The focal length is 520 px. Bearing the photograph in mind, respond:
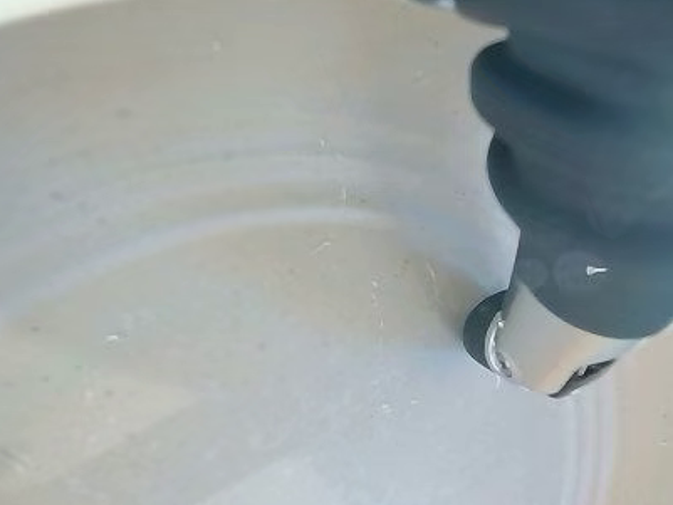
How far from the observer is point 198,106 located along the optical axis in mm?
99

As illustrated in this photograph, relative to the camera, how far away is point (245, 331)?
11.3 cm

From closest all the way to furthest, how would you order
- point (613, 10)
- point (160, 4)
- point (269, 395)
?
point (613, 10)
point (160, 4)
point (269, 395)

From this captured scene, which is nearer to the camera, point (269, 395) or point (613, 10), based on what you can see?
point (613, 10)

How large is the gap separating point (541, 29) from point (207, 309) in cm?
8.0

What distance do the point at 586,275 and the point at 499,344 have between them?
27 mm

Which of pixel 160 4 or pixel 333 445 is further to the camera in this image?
pixel 333 445

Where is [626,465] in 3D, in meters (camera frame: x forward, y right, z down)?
(0.142, 0.084, 0.062)

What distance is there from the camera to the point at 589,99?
6.9 cm

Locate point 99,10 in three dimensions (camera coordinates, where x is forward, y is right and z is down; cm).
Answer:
(8.2, -3.4, -3.4)

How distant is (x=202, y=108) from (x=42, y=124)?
2.5 cm

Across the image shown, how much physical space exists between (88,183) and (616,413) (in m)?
0.142

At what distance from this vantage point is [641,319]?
8.4cm

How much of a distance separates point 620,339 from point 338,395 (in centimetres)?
6.1

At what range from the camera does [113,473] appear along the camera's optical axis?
0.113 meters

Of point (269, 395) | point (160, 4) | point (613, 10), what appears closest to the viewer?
point (613, 10)

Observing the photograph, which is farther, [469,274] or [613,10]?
[469,274]

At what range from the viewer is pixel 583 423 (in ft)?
0.455

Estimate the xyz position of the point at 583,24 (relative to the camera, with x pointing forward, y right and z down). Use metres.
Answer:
(0.063, 0.030, -0.027)

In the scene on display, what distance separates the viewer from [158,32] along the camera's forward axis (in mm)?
87

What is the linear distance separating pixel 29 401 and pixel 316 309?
0.193 ft

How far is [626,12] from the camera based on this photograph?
6.0 centimetres

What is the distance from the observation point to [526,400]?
0.437 feet
